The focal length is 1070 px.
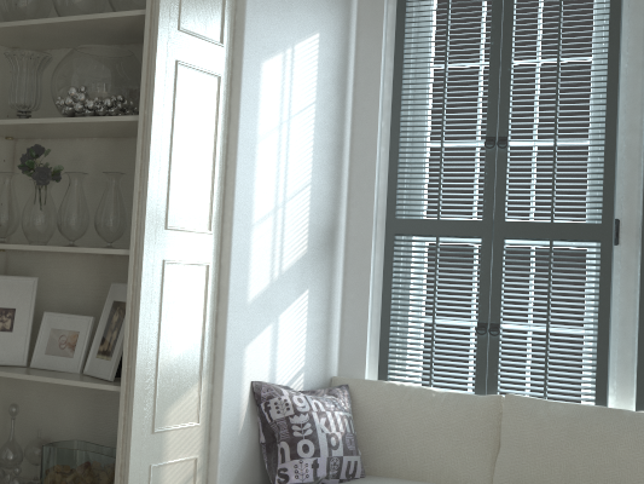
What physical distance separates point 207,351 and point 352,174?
1.07 m

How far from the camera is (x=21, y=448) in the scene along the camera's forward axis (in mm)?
3735

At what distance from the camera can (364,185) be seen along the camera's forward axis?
415cm

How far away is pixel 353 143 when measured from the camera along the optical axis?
418 centimetres

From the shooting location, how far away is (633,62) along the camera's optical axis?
3696 millimetres

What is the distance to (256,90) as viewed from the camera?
3.57 meters

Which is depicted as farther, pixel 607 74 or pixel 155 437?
pixel 607 74

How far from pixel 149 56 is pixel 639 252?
1.77 metres

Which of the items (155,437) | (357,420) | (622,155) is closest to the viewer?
(155,437)

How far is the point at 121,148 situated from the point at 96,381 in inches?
33.3

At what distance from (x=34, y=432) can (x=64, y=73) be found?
1.29m

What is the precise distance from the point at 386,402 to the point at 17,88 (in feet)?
5.60

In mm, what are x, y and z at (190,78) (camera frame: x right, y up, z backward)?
(-409, 509, -3311)

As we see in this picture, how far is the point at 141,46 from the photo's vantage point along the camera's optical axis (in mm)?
3677

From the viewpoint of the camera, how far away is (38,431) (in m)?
3.74

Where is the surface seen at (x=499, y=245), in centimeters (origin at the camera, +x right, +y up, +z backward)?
(64, -1, -384)

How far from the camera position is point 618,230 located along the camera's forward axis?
369 centimetres

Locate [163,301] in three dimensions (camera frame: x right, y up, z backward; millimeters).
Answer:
(-476, -179, -3237)

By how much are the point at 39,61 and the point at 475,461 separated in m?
2.03

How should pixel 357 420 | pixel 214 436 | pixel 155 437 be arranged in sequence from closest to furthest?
1. pixel 155 437
2. pixel 214 436
3. pixel 357 420

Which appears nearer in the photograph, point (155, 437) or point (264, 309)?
point (155, 437)

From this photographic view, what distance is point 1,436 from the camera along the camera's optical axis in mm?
3891
